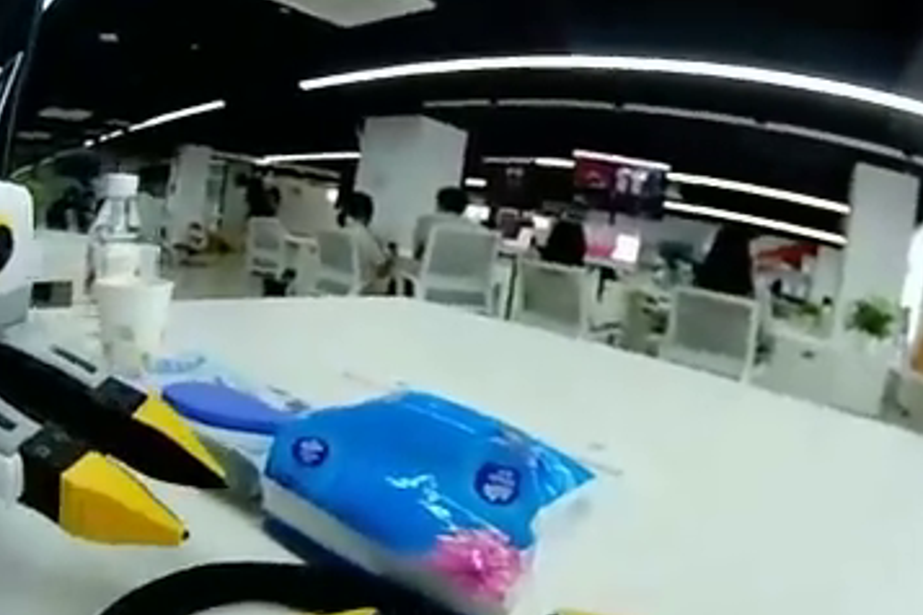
Which is safer from a crop that removes the top part of the photo, the blue pack or the cup?
The blue pack.
Which way would a fan aimed from the blue pack at the cup push the air, left or right as seen by the camera?
Left.
Suppose the image were accidentally flipped horizontally. Would the cup then show up to the left or right of the blue pack?
Right.
Would the lens need a shorter focus distance for the cup than for the blue pack?
No.
